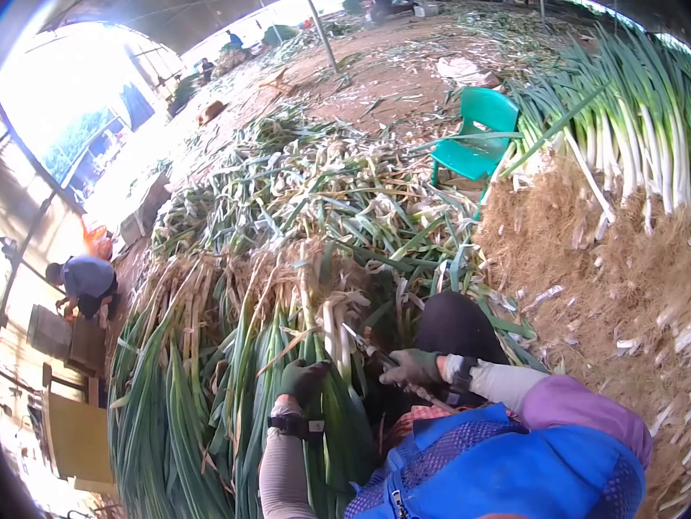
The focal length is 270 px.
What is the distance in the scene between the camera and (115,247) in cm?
217.4

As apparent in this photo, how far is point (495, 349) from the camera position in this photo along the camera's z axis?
48.0 centimetres

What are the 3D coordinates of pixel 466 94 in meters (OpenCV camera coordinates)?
(0.516, -0.727, 0.909)

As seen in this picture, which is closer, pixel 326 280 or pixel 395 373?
pixel 395 373

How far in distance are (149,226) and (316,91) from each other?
213.6 cm

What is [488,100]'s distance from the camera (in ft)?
2.77

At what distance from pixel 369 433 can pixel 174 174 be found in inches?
128.55

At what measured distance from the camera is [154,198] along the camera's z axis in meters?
2.12

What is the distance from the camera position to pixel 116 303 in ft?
6.33

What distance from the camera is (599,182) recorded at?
1.304 feet

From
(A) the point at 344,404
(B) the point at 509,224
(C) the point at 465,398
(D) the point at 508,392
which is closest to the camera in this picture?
(D) the point at 508,392

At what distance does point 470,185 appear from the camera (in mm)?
1216

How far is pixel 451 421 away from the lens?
322 millimetres

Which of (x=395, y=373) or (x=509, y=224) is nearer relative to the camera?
(x=395, y=373)

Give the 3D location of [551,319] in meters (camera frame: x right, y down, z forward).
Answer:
(0.664, 0.192, 0.655)

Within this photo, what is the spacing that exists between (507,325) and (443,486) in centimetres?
80.3

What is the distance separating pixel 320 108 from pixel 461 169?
1658 millimetres

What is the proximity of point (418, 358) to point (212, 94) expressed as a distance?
558.9 centimetres

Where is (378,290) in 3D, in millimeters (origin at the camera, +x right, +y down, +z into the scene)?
(132, 122, 1051)

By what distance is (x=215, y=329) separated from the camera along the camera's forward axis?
2.785 feet

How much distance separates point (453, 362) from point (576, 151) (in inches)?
24.48

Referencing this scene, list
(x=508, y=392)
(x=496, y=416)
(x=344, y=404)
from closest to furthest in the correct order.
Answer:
(x=496, y=416) → (x=508, y=392) → (x=344, y=404)
